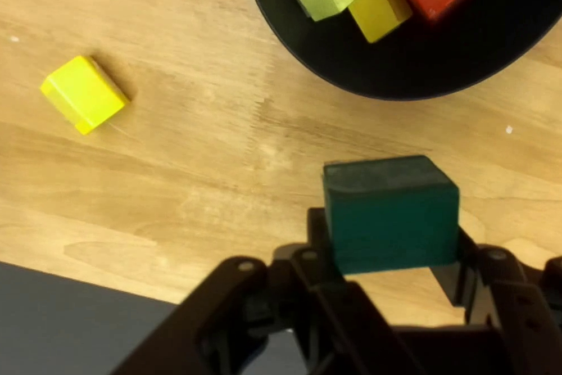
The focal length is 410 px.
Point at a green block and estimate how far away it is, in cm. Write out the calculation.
Location: (390, 197)
Edges: (327, 220), (458, 207)
Apparent size = √((458 − 327)² + (220 − 207)²) = 132 px
Real size ≈ 4.1 cm
Distance from the camera = focal length × real size ÷ apparent size = 410 × 4.1 ÷ 132 = 12.7 cm
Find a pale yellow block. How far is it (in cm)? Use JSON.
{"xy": [381, 12], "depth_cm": 24.1}
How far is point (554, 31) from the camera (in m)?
0.267
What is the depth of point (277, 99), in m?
0.299
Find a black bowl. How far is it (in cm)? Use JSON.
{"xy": [428, 60], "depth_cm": 24.0}
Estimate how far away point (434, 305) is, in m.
0.388
